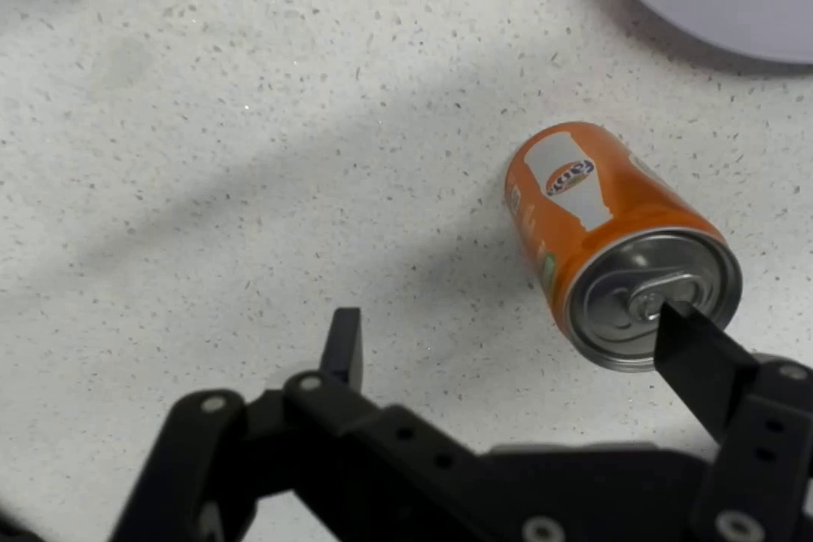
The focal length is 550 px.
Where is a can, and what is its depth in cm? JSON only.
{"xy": [627, 253], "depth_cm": 16.1}
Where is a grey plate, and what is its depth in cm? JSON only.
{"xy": [784, 31], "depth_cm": 21.5}
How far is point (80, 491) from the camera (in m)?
0.366
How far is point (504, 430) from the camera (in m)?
0.344
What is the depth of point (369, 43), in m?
0.227
